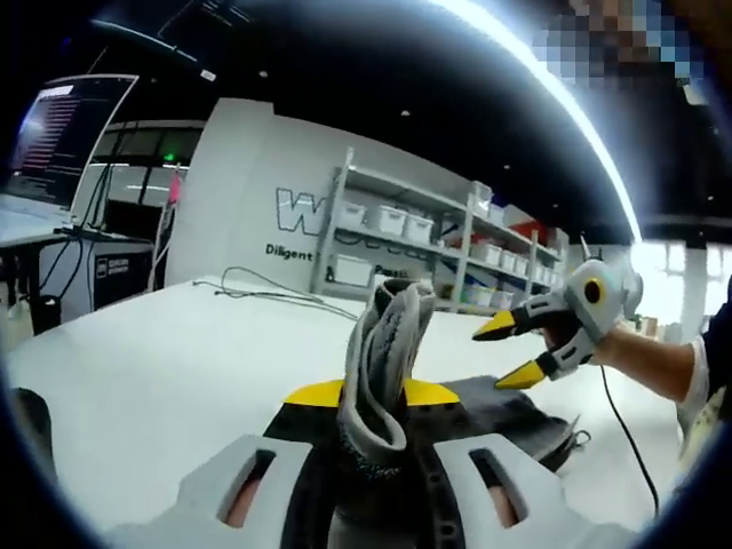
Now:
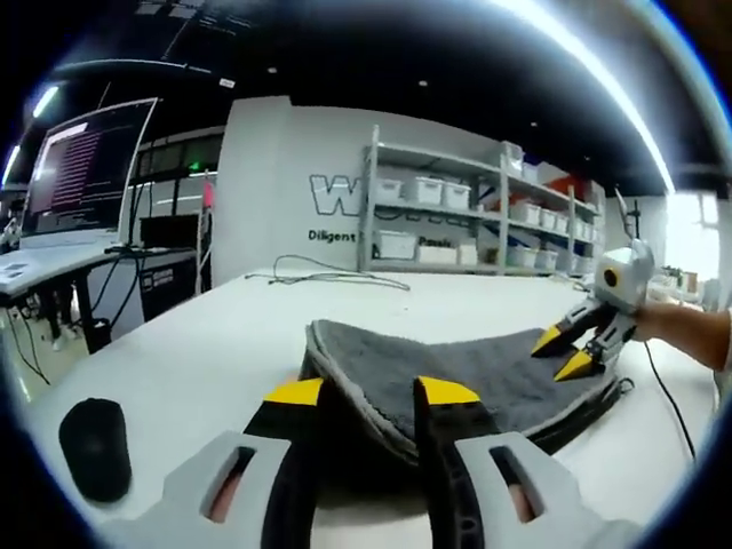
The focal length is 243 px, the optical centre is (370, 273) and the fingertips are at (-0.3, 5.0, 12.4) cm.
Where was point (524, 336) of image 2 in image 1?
[472, 385]
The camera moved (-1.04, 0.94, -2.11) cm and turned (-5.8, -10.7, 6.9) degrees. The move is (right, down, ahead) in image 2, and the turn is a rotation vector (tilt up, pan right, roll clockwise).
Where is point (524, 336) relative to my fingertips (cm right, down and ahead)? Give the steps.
Same point in image 1: (472, 385)
Lens distortion: too large to triangulate
Depth by eye ≈ 27.8 cm
Right of the camera ≈ 21.2 cm
Down from the camera ≈ 8.7 cm
Offset = (right, down, depth) - fingertips = (21.2, 8.7, 27.8) - (-0.3, 5.0, 12.4) = (21.5, 3.7, 15.4) cm
Between the fingers? no
